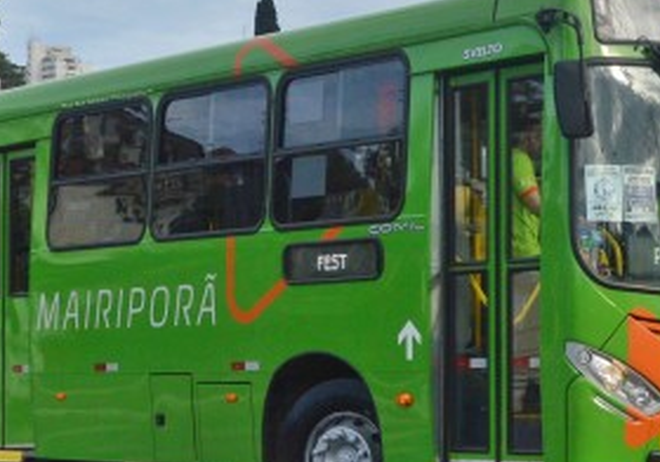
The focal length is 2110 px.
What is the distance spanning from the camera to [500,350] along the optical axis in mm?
12714

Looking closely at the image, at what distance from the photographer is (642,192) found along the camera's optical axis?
12330 millimetres

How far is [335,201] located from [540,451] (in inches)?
94.9

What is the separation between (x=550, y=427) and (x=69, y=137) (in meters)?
5.68

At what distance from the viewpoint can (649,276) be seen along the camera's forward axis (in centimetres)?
1229

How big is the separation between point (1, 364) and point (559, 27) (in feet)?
21.6

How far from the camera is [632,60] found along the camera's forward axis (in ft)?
41.3

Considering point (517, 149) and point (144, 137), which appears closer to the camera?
point (517, 149)

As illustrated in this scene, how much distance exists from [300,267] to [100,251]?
2487 mm

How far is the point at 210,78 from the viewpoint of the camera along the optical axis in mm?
14890

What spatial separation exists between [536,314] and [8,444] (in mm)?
6104

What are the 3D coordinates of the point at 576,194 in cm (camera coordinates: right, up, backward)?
(142, 21, -1219)

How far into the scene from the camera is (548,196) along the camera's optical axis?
12320mm

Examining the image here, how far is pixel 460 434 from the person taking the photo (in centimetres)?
1286

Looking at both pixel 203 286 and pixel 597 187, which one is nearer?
pixel 597 187

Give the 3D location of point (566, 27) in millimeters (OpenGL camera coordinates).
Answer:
(1402, 1206, -12463)

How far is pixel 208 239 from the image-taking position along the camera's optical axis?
1481 cm

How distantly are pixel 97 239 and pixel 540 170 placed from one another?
4664 millimetres

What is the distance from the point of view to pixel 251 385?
14.4m

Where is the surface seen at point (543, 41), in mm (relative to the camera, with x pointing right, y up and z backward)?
(1270, 1129, -12538)

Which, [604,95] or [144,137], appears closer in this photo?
[604,95]
